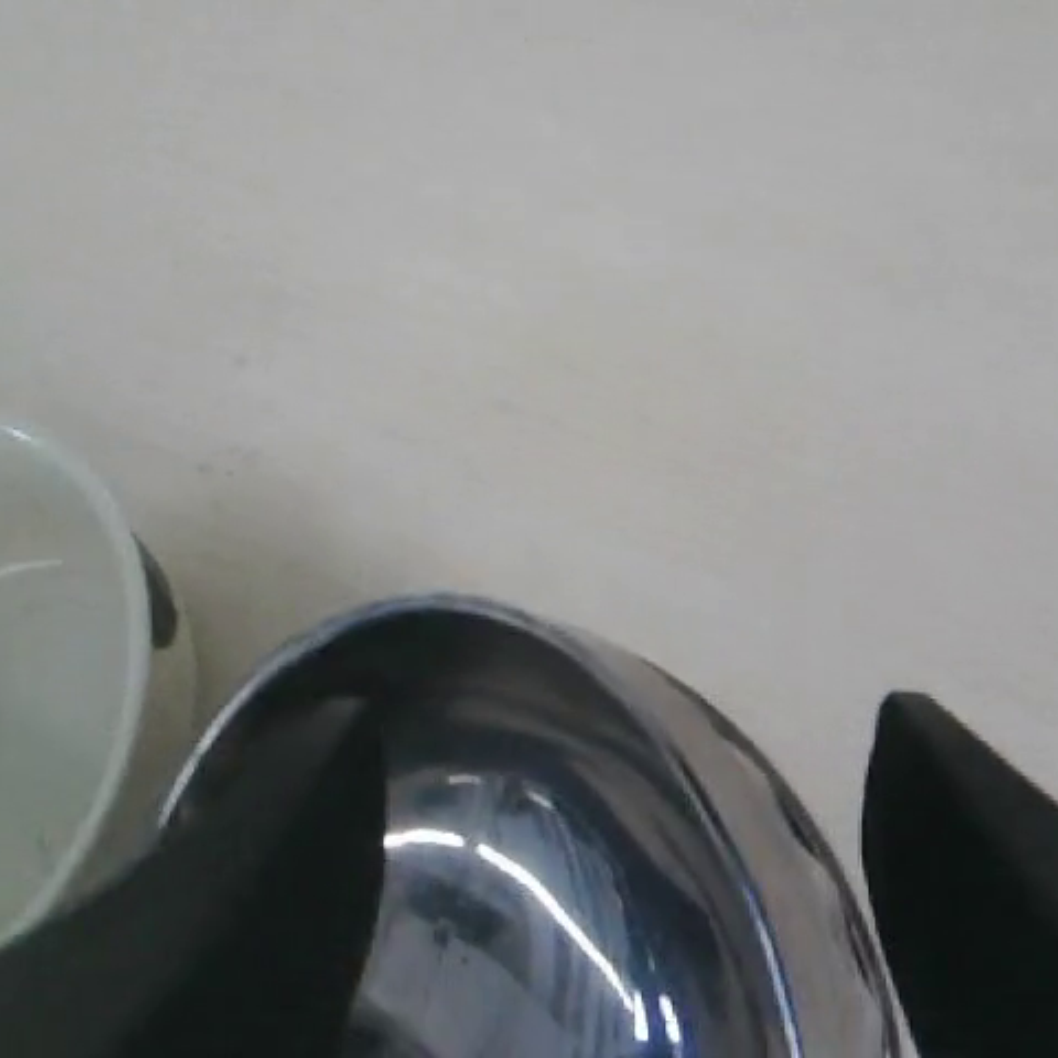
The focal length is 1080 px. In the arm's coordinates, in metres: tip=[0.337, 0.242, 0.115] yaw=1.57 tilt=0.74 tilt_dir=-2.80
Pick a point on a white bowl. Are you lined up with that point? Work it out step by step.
White bowl: at (14, 706)
Spot straight below the gripper: (766, 814)
Offset right in the picture ≈ -0.192 m
Offset up in the picture ≈ 0.026 m
Picture right, in the arm's axes = (cos(yaw), sin(yaw)) = (cos(1.57), sin(1.57)) = (0.001, 1.000)
Picture up, in the arm's axes = (-sin(yaw), cos(yaw)) = (-1.000, 0.001)
Move = offset right × picture right + offset up × picture up = -0.192 × (0.001, 1.000) + 0.026 × (-1.000, 0.001) = (-0.026, -0.192) m
Goal = tip + move = (0.337, 0.242) + (-0.026, -0.192) = (0.311, 0.050) m
Distance to move = √((-0.026)² + (-0.192)²) = 0.194 m
Lined up (within 0.02 m)? 0.194 ≥ 0.02, so no
